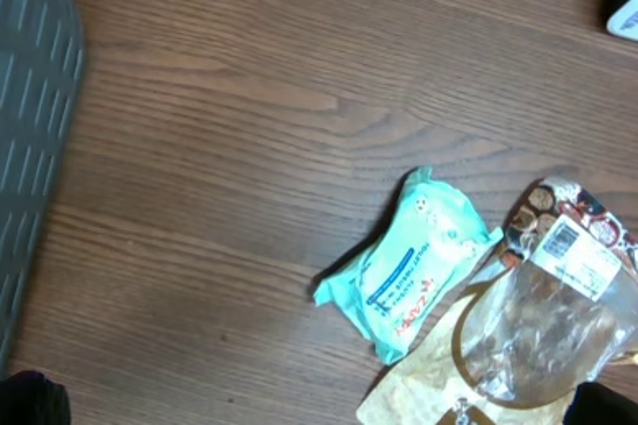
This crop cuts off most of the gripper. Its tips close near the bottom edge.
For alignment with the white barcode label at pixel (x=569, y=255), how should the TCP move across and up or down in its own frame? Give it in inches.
6.8 to the right and 4.3 down

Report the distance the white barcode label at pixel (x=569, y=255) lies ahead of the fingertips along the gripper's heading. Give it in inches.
9.4

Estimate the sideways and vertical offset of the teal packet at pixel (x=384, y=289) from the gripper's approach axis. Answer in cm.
4.8 to the right and 12.6 down

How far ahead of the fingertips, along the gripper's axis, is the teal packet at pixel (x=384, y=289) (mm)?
226

